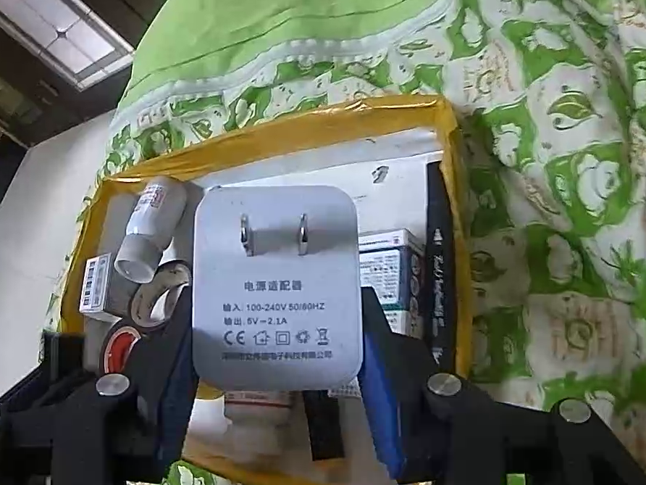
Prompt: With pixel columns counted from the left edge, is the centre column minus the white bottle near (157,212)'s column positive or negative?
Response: Positive.

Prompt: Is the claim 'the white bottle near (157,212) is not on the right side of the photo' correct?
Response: Yes.

